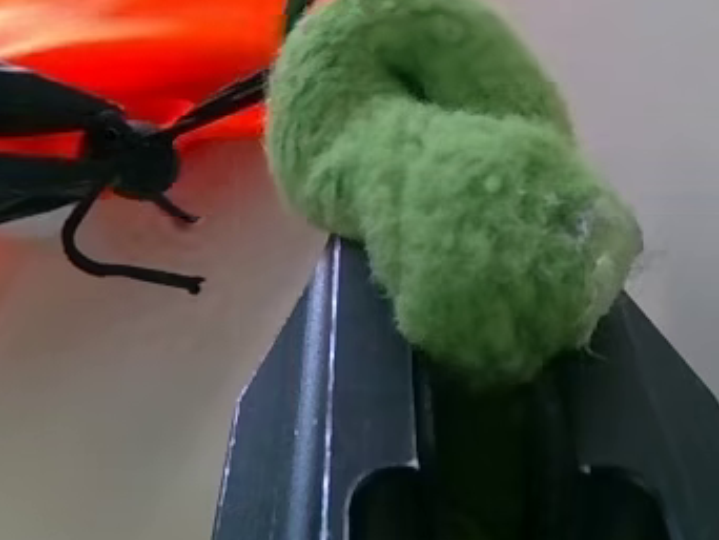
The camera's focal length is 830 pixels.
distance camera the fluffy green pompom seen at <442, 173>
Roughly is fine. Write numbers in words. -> Seven centimetres.
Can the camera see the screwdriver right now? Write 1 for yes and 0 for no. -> 0
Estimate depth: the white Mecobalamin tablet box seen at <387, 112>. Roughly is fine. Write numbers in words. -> Not in view.
